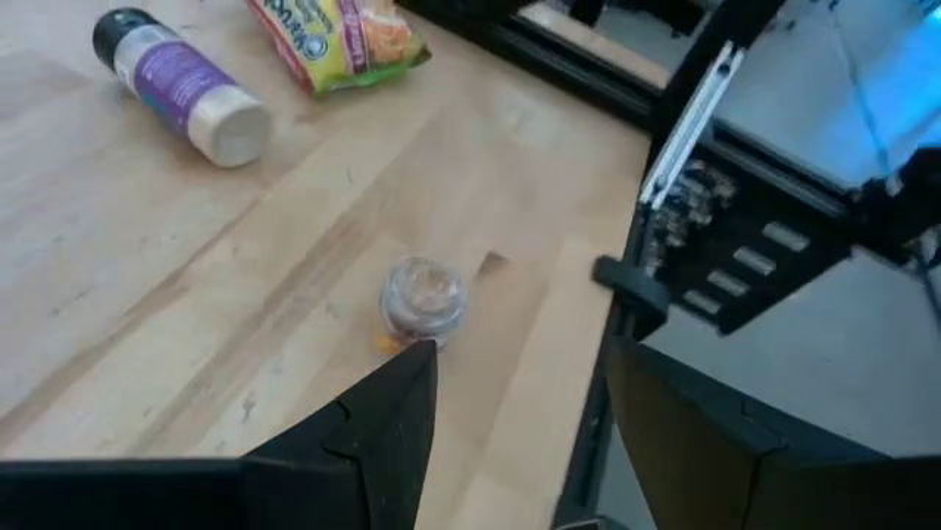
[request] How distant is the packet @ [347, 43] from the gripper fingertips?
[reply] It's 0.338 m.
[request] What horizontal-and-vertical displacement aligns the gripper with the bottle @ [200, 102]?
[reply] Shift it 0.167 m to the left and 0.053 m up.
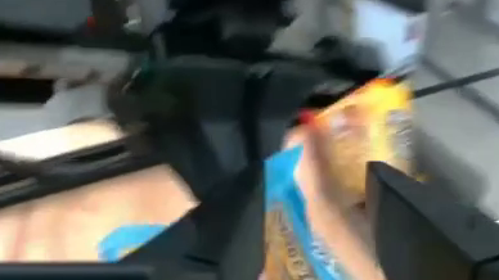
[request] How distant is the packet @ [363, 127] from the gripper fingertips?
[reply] It's 0.420 m.
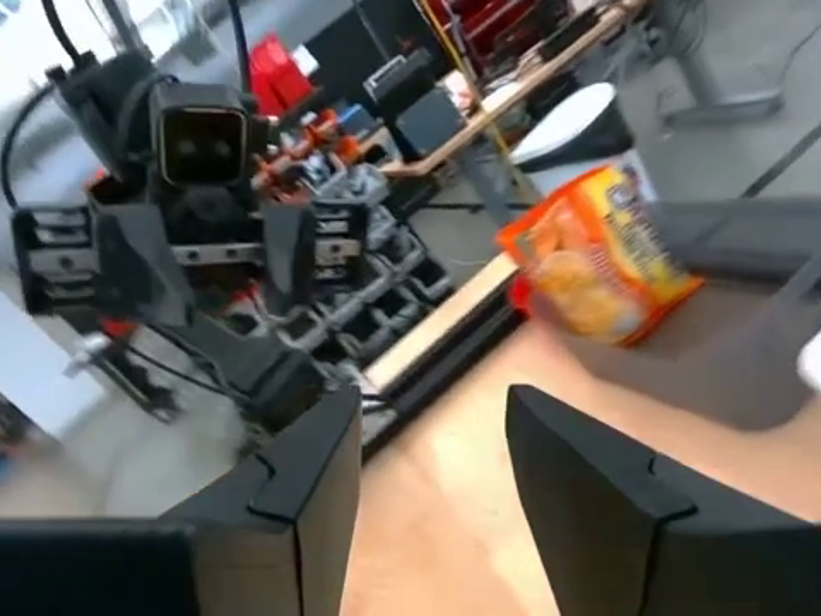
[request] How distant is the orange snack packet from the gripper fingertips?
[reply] It's 0.373 m.
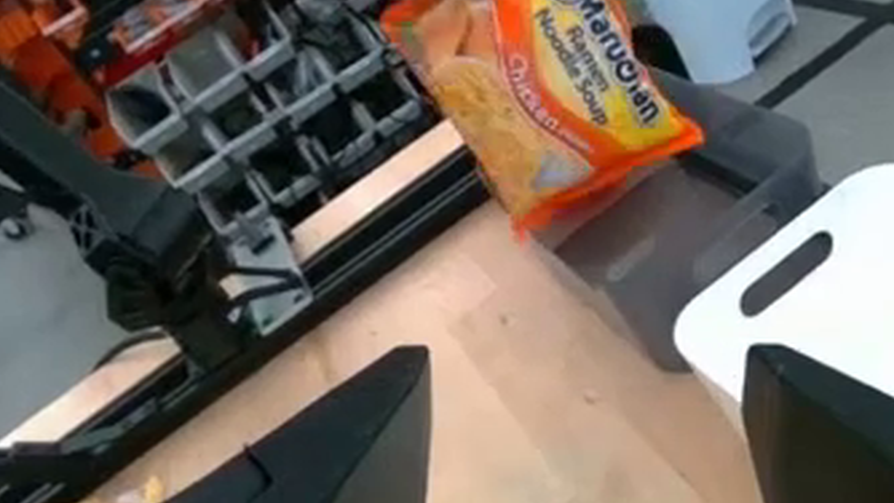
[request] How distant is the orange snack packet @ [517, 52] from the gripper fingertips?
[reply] It's 0.368 m.
